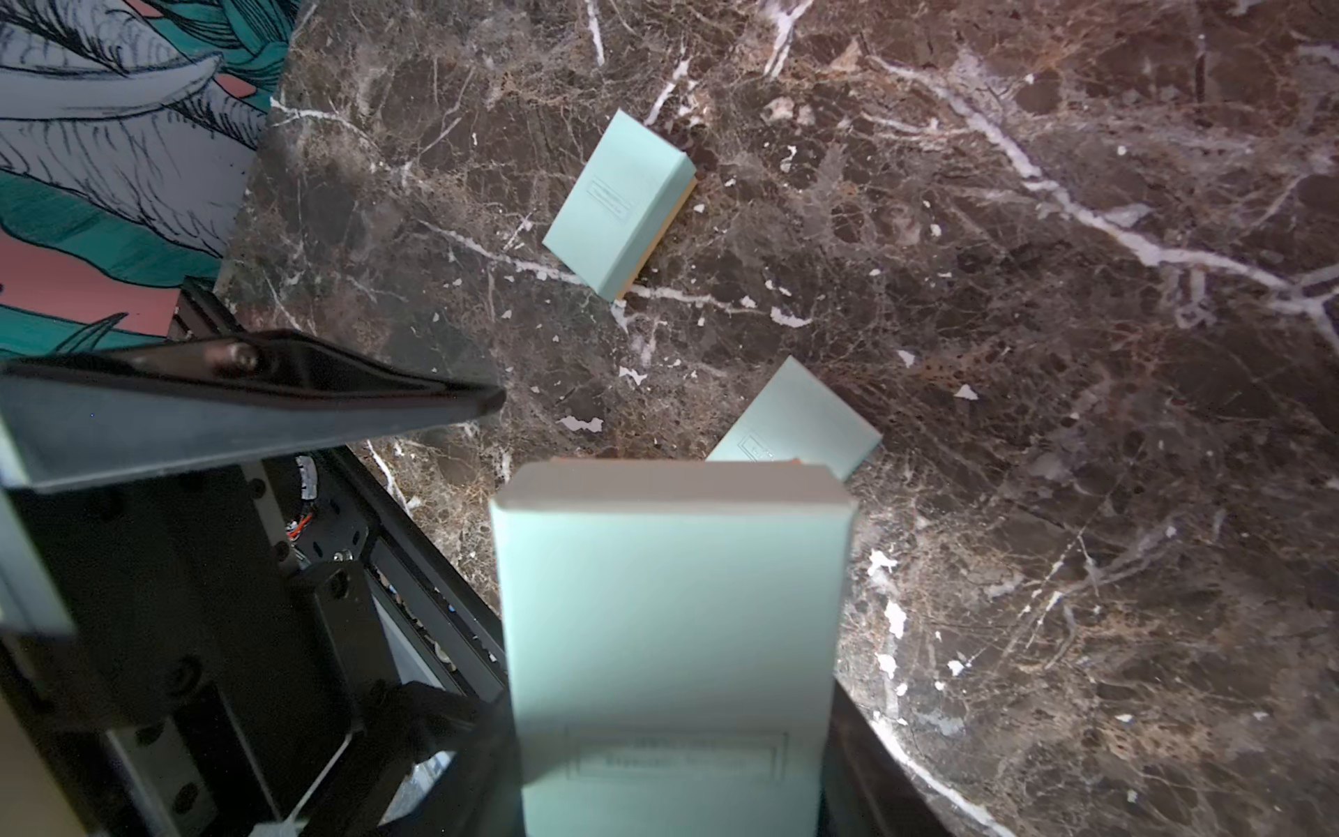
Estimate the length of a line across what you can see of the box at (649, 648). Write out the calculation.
True size ~ 4.9 cm
Opposite edges: (507, 648), (835, 648)
Size in pixels = 835 - 507 = 328 px
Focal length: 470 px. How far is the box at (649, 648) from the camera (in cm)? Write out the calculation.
Distance from the camera = focal length * true size / size in pixels = 470 * 4.9 / 328 = 7.0 cm
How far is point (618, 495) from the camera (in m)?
0.07
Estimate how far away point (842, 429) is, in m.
0.20
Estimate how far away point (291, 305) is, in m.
0.43
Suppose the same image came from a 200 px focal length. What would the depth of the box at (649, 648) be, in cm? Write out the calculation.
Distance from the camera = focal length * true size / size in pixels = 200 * 4.9 / 328 = 3.0 cm
